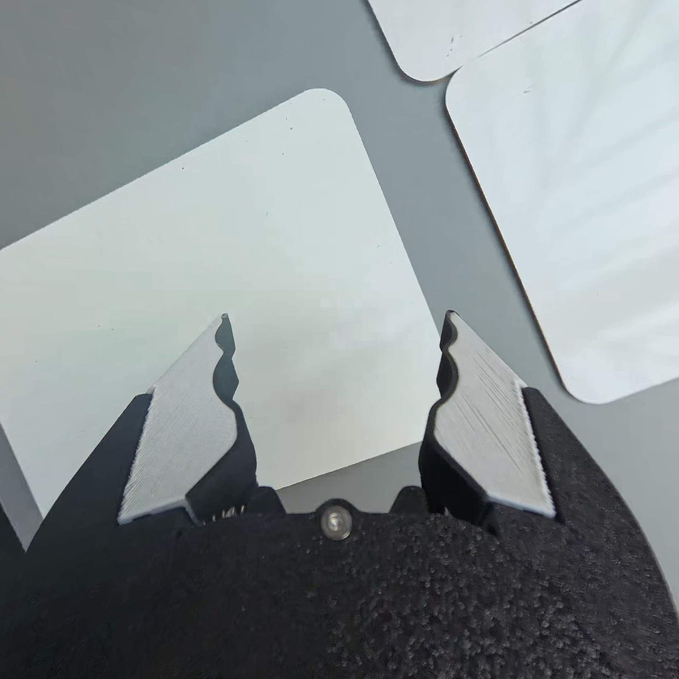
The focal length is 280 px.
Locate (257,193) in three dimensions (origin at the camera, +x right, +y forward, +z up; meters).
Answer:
(-0.053, 0.186, 0.095)

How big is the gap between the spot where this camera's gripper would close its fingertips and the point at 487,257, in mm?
110

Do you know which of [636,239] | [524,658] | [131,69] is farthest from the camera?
[131,69]

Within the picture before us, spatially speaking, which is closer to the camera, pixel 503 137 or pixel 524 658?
pixel 524 658

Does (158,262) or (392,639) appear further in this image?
(158,262)

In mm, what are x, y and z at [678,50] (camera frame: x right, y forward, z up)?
(198, 166, 169)

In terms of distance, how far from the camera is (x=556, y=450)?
2.72 inches

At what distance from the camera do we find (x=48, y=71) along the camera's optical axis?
20.7 cm

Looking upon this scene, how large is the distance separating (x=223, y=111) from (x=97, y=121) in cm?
9.5

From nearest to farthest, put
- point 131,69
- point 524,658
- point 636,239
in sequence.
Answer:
point 524,658 → point 636,239 → point 131,69

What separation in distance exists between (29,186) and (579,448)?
1.169 feet

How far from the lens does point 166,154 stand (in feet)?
0.666

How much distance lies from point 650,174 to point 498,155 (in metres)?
0.090

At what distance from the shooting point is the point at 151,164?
0.672 ft

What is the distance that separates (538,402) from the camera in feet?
0.270

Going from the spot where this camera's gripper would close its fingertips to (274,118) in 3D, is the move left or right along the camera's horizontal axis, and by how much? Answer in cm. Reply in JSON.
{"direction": "left", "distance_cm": 4.2}

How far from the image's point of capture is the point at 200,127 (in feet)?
0.654

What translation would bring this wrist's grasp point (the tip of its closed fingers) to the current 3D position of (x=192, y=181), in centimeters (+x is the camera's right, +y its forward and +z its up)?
(-9.8, 3.7, 9.0)

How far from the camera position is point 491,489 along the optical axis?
0.061 m

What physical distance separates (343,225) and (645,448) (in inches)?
9.56

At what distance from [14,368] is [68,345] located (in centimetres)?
5.0

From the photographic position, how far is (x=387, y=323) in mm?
184

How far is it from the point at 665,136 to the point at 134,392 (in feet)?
1.242

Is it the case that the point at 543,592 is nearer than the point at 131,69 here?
Yes

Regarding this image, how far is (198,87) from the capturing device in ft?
0.648

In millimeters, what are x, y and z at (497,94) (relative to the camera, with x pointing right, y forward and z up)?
(99, 178, 153)

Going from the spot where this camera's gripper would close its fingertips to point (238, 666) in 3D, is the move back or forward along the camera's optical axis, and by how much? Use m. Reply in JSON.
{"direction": "back", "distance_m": 0.115}
